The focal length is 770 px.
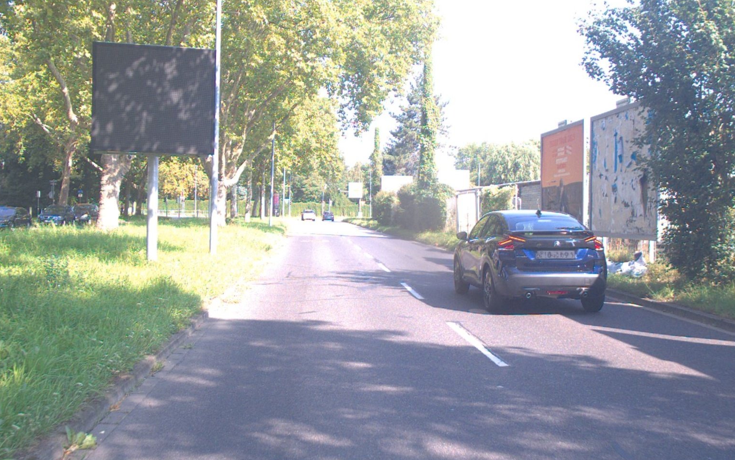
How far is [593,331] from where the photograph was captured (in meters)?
9.68

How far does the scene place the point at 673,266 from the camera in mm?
14821

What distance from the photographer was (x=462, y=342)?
29.0 feet

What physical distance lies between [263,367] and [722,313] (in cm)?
668

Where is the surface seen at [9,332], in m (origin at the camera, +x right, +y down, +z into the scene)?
(-3.07, 0.84, 6.55)

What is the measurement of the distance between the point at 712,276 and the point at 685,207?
1176mm

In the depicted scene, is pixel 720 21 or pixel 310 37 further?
pixel 310 37

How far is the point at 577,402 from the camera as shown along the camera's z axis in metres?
6.06

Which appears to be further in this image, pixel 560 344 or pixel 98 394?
pixel 560 344

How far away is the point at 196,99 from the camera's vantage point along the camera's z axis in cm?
1589

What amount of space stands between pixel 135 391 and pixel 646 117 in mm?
11089

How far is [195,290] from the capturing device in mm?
11284

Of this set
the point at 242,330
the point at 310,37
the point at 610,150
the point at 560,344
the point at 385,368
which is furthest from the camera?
the point at 310,37

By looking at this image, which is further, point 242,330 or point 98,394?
point 242,330

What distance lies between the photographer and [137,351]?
691 centimetres

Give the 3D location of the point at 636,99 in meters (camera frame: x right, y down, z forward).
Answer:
(5.70, -2.64, 16.56)

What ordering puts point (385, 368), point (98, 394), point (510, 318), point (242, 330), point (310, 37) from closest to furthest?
point (98, 394) → point (385, 368) → point (242, 330) → point (510, 318) → point (310, 37)

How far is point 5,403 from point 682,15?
12.1 meters

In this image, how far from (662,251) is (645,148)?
2154mm

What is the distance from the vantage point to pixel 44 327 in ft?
22.3

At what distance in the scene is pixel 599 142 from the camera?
735 inches

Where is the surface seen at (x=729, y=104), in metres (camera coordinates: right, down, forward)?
(5.24, -1.73, 11.35)

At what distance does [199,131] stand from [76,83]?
14.3 m
